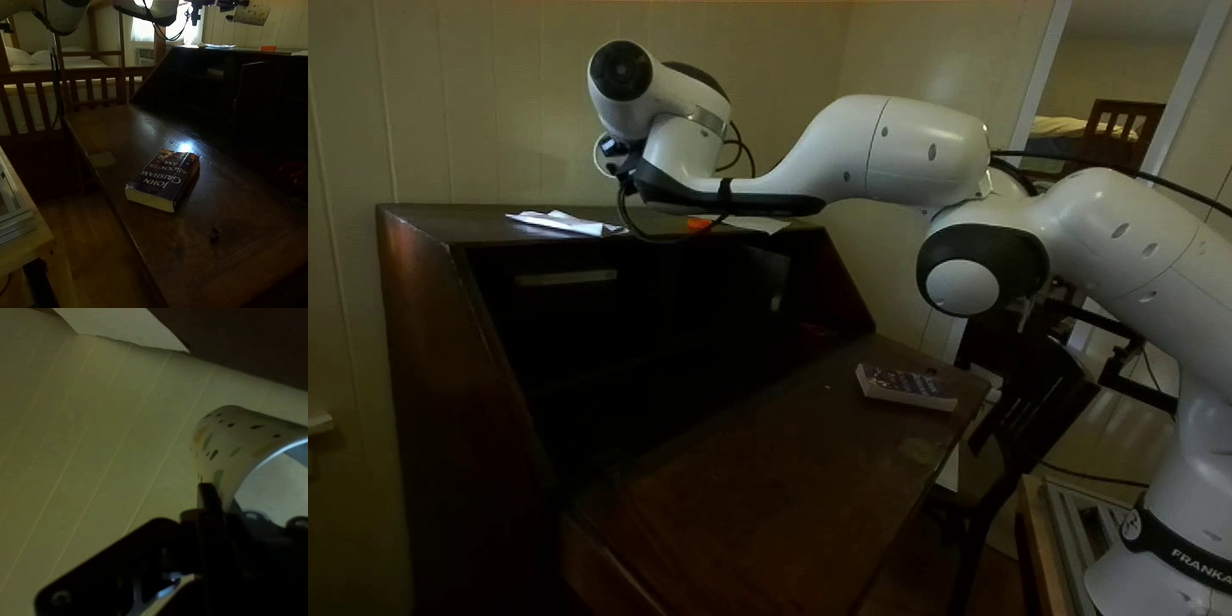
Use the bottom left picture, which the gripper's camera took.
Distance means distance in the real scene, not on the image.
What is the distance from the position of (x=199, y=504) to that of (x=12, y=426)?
534mm

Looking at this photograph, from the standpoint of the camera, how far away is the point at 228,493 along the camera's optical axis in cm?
14.2

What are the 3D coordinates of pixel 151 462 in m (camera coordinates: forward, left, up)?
(0.442, 0.004, -0.001)

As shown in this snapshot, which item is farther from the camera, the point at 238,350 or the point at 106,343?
the point at 106,343

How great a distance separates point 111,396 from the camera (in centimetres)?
50.0

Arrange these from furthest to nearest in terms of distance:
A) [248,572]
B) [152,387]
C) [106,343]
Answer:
[106,343] > [152,387] > [248,572]

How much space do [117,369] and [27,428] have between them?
0.685 feet

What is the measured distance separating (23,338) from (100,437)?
0.30 metres

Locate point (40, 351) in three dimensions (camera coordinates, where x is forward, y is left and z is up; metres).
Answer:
(0.602, 0.215, 0.209)

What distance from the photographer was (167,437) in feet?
1.42

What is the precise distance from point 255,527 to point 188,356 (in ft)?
1.18

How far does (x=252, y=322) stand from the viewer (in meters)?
0.27

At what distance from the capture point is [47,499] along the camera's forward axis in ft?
1.73

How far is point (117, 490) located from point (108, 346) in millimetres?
242

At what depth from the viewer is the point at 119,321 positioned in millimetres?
432

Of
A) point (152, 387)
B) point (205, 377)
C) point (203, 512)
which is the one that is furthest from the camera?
point (152, 387)

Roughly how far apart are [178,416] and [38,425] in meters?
0.28

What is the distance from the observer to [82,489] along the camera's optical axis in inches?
19.45

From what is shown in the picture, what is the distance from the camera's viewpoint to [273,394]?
1.214ft

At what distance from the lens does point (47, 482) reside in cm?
53.4

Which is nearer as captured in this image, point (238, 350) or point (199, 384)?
point (238, 350)

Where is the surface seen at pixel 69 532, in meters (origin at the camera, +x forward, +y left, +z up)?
(0.494, 0.132, -0.111)

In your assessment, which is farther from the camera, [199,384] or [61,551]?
[61,551]
